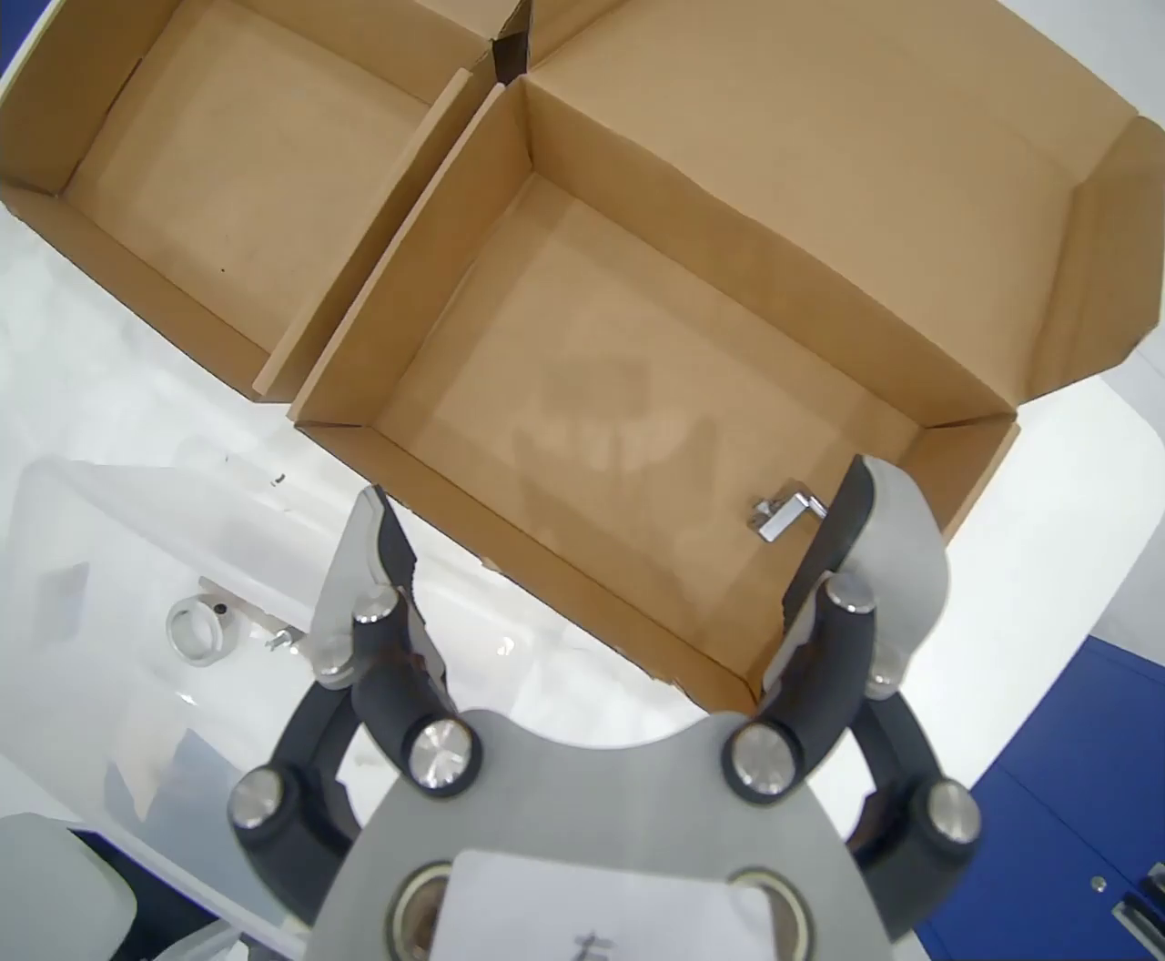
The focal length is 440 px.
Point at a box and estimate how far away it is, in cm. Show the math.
Position in the image: (738, 248)
Opposite edges: (485, 103), (998, 461)
Size in pixels = √((998 - 485)² + (461 - 103)²) = 626 px
True size ≈ 31.3 cm
Depth = focal length × true size / size in pixels = 440 × 31.3 / 626 = 22.0 cm
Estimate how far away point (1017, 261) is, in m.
0.23
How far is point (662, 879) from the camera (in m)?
0.05
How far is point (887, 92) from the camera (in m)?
0.24
